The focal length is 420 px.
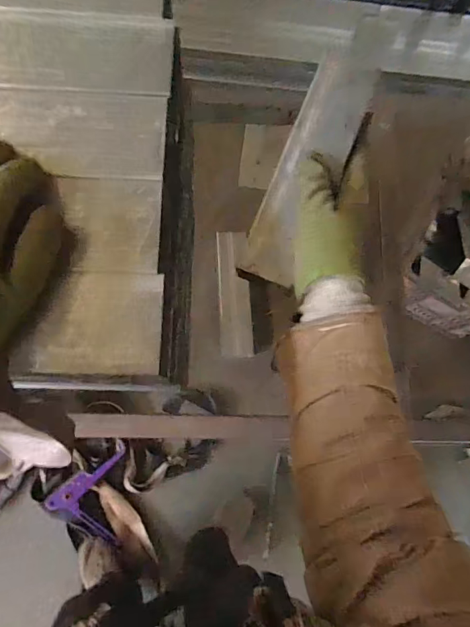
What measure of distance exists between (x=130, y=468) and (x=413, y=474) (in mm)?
1098

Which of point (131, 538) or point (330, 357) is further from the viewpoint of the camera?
point (131, 538)

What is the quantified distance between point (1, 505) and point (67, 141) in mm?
1281

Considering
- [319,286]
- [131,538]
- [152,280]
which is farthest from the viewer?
[131,538]

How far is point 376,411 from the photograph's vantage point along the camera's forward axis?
0.34 meters

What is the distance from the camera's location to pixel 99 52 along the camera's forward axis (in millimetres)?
371

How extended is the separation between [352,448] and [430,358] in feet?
4.51

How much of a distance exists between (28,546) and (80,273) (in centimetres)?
128.1

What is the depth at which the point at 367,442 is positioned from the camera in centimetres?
33.2

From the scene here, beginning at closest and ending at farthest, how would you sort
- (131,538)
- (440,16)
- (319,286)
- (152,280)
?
(152,280) < (319,286) < (131,538) < (440,16)

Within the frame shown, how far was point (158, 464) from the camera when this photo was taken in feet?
4.19

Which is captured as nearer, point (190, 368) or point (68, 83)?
point (68, 83)

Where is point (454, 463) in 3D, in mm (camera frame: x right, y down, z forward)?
(715, 489, 1358)

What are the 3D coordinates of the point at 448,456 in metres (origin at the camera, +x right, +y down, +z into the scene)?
(0.697, 0.469, 1.362)

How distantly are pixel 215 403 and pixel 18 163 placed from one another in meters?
1.08

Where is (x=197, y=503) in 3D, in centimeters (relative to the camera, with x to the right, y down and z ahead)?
(-11.6, 57.8, 126.9)

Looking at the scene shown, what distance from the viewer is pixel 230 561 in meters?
1.07

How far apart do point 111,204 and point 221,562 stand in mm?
1041

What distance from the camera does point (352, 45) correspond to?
1.58 metres

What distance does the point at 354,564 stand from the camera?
1.020 feet

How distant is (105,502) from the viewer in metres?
1.24

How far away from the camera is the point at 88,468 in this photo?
125.0 cm

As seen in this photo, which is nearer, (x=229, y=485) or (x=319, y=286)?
(x=319, y=286)
